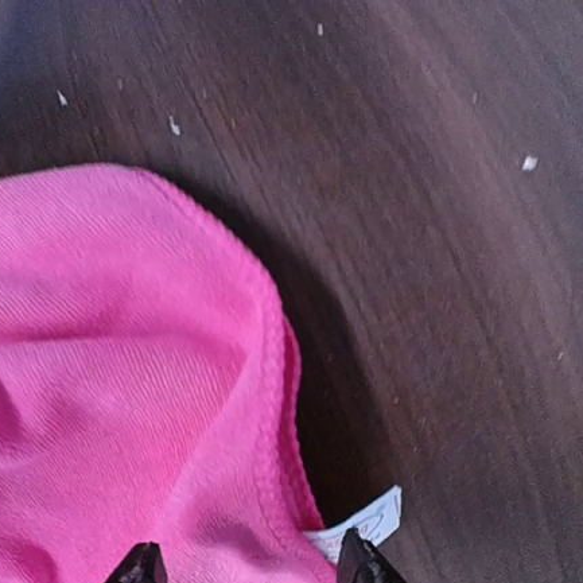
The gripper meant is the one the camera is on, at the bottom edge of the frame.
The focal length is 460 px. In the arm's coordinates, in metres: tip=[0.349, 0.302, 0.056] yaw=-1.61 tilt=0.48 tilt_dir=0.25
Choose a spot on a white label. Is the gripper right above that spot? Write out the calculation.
White label: pixel (377, 521)
Going straight down, the gripper lands at: (265, 523)
Error right in the picture: about 0.032 m
Error up in the picture: about -0.005 m
Picture right, in the arm's axes = (cos(yaw), sin(yaw)) = (cos(-1.61), sin(-1.61)) = (-0.039, -0.999)
Picture up, in the arm's axes = (-sin(yaw), cos(yaw)) = (0.999, -0.039)
Move = error right * picture right + error up * picture up = 0.032 * (-0.039, -0.999) + (-0.005) * (0.999, -0.039) = (-0.006, -0.032) m
Goal = tip + move = (0.349, 0.302) + (-0.006, -0.032) = (0.343, 0.270) m
Length of the move = sqrt((-0.006)^2 + (-0.032)^2) = 0.033 m
Lined up (within 0.02 m)? 0.033 >= 0.02, so no
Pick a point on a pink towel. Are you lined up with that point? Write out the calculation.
Pink towel: pixel (54, 357)
Going straight down, the gripper lands at: (265, 523)
Error right in the picture: about -0.058 m
Error up in the picture: about 0.046 m
Picture right, in the arm's axes = (cos(yaw), sin(yaw)) = (cos(-1.61), sin(-1.61)) = (-0.039, -0.999)
Picture up, in the arm's axes = (-sin(yaw), cos(yaw)) = (0.999, -0.039)
Move = error right * picture right + error up * picture up = -0.058 * (-0.039, -0.999) + 0.046 * (0.999, -0.039) = (0.048, 0.056) m
Goal = tip + move = (0.349, 0.302) + (0.048, 0.056) = (0.397, 0.358) m
Length of the move = sqrt(0.048^2 + 0.056^2) = 0.074 m
Lined up (within 0.02 m)? 0.074 >= 0.02, so no
